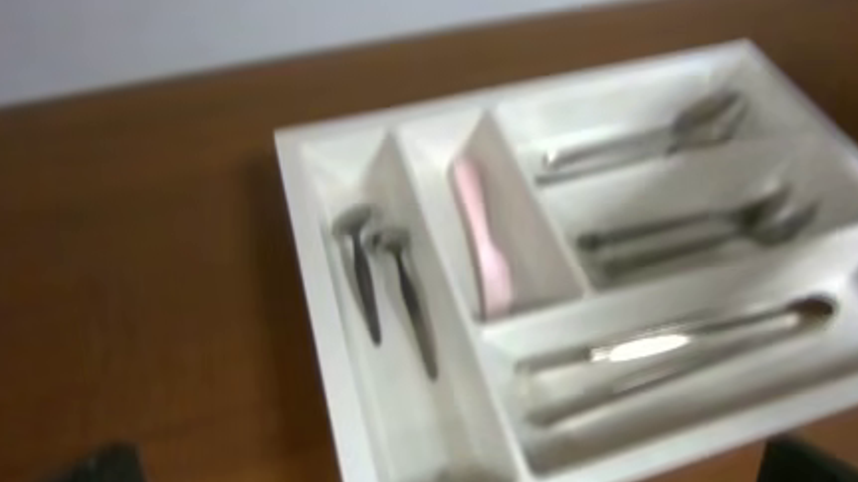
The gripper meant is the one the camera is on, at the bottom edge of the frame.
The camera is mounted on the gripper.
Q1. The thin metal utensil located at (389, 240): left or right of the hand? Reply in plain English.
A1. Horizontally, the thin metal utensil located at (389, 240) is offset from the gripper to the left.

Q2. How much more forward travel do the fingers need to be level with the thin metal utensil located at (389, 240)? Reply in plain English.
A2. Looking down the gripper's axis, the fingertips are behind the thin metal utensil located at (389, 240) by 37.1 cm.

